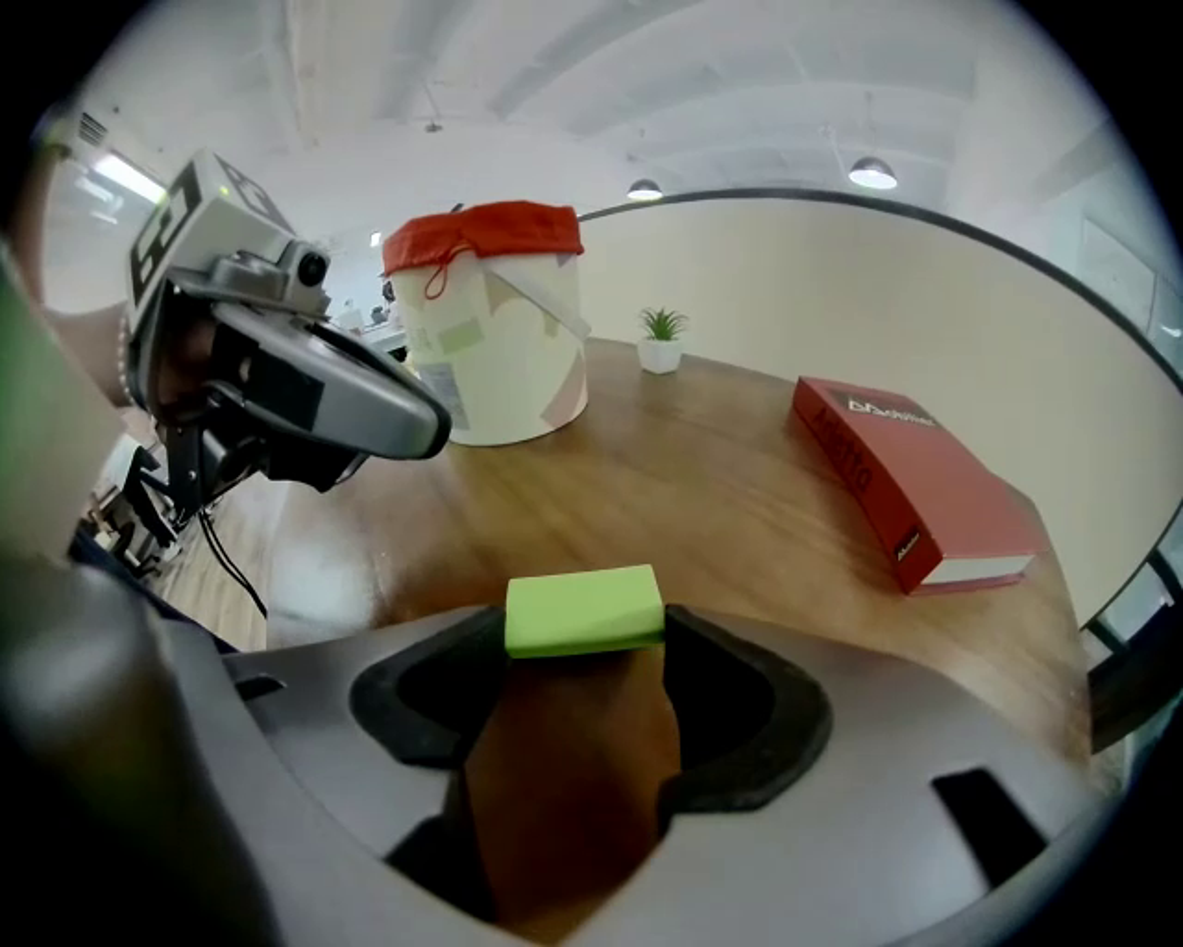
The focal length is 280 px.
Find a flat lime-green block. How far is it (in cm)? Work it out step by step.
Pixel: (585, 609)
Endpoints: (578, 571), (587, 654)
Size in pixels = √((587 − 578)² + (654 − 571)²) = 83 px
Real size ≈ 3.0 cm
Distance = focal length × real size / size in pixels = 280 × 3.0 / 83 = 10.1 cm
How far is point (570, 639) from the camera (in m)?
0.09
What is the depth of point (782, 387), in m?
0.33
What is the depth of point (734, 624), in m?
0.07
